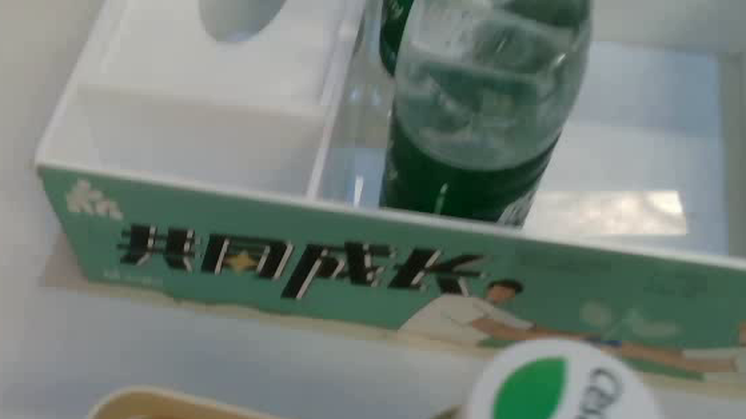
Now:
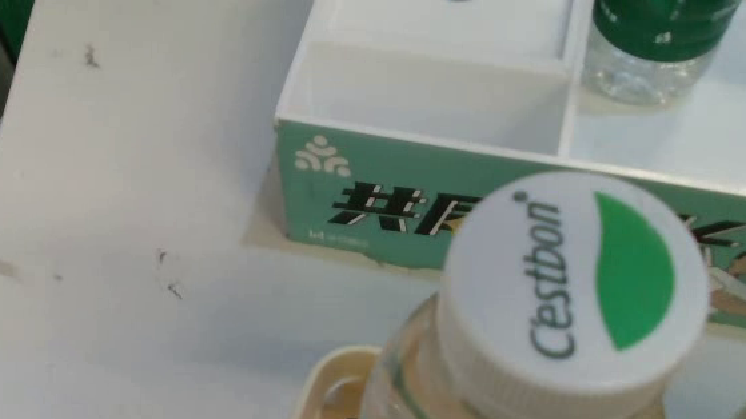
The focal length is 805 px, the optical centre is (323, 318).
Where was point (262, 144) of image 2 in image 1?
hidden
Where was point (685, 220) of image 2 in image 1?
[433, 255]
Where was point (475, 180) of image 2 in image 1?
[239, 220]
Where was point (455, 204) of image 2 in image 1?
[228, 244]
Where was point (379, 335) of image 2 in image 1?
[172, 373]
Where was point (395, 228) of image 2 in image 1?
[182, 268]
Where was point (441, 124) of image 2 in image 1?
[221, 164]
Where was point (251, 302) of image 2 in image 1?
[44, 344]
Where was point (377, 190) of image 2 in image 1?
[152, 231]
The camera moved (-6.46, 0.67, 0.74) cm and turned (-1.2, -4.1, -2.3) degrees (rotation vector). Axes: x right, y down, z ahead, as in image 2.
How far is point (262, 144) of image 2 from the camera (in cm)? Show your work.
In image 1: hidden, so can't triangulate
Estimated depth ≈ 39.8 cm
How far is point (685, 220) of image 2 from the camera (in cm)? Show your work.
In image 1: (433, 255)
Lens distortion: small
Corrected for the turn = (433, 255) rotated by (1.2, 4.1, 2.3) degrees = (495, 243)
Parallax in x = 495 − 685 = -190 px
Pixels from centre = 495 − 323 = 172 px
Depth = (focal length × move right − pixels from centre × move ahead) / parallax = (805 × (-6.46) − 172 × 0.74) / (-190) = (-5200.3 − 127.28) / (-190) = -5327.58 / (-190) = 28.0 cm
